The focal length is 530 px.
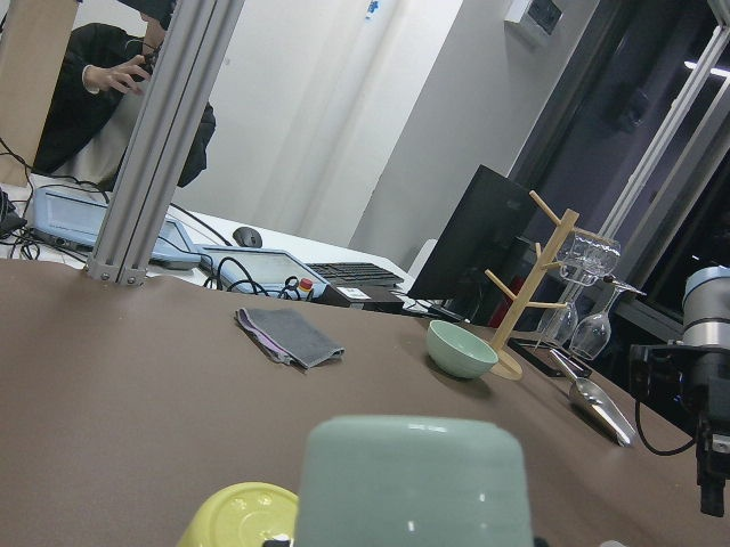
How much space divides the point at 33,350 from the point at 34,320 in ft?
0.179

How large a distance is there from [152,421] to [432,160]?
2419mm

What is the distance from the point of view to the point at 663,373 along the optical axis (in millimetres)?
664

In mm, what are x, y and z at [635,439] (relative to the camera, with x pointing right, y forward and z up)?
(533, 1044, -321)

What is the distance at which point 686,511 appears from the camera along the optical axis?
831mm

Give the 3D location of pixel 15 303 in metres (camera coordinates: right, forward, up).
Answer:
(-0.363, 0.549, -0.028)

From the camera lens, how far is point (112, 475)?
0.406 m

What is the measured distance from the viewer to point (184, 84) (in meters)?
0.615

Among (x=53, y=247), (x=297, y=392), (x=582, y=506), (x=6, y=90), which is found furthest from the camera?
(x=6, y=90)

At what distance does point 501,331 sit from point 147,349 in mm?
714

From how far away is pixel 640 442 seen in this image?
1037mm

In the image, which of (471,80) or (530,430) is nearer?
(530,430)

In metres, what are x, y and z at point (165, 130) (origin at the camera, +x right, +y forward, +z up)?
(-0.237, 0.629, 0.173)

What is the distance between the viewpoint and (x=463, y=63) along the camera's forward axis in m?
2.522

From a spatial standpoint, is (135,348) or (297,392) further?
(297,392)

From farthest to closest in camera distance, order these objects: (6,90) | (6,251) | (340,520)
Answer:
1. (6,90)
2. (6,251)
3. (340,520)

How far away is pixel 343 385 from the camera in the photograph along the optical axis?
2.323 feet

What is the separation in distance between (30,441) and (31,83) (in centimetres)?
90.9

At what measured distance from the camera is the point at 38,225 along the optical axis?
92.4 cm

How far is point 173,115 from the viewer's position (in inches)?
24.60

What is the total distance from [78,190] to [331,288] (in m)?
0.611

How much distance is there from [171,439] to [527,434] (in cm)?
56.4

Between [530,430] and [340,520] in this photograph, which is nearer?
[340,520]
